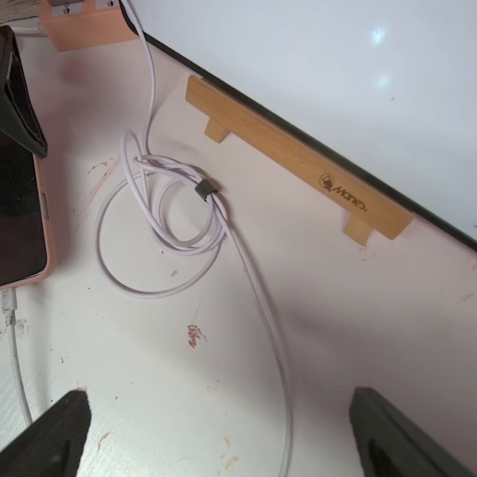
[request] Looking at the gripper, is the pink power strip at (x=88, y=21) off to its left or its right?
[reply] It's left for the pink power strip at (x=88, y=21).
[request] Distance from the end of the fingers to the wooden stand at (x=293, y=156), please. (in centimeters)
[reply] The fingertips are 16.5 centimeters from the wooden stand at (x=293, y=156).
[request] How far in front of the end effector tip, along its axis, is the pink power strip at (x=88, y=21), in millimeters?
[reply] That'd be 326 millimeters.
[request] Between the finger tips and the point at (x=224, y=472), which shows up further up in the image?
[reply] In the image, the finger tips appear further up.
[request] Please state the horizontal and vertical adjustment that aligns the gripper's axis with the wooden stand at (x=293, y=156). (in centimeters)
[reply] Aligning the claw with the wooden stand at (x=293, y=156) in the end effector's frame takes 5.4 centimeters right and 5.2 centimeters up.
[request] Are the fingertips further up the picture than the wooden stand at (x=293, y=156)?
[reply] No.
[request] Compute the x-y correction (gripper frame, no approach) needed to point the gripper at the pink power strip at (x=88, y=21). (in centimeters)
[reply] To line the gripper up with the pink power strip at (x=88, y=21) in its own frame, it should move 14.8 centimeters left and 15.9 centimeters up.
